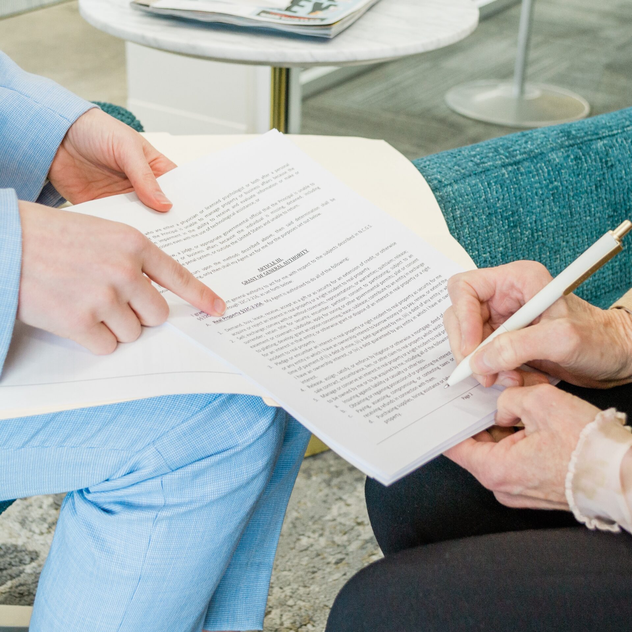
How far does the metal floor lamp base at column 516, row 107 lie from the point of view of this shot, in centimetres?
263.2 centimetres
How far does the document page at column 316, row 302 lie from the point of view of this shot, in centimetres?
74.3 centimetres
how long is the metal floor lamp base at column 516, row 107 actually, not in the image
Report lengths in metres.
0.341 metres
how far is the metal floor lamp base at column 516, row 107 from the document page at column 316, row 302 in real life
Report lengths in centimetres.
200.4 centimetres
